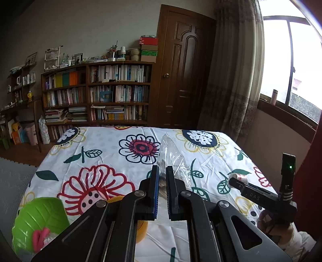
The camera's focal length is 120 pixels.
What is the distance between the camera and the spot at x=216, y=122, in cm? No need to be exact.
152 centimeters or so.
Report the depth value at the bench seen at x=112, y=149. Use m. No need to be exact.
The depth is 0.37 meters.
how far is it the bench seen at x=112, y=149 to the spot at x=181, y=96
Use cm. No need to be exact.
~157 centimeters
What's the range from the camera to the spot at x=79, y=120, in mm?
I'd say 1386 millimeters.
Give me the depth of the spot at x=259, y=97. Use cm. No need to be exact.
The camera is 100 centimeters from the spot at x=259, y=97.
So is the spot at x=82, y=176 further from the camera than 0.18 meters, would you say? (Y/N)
Y.
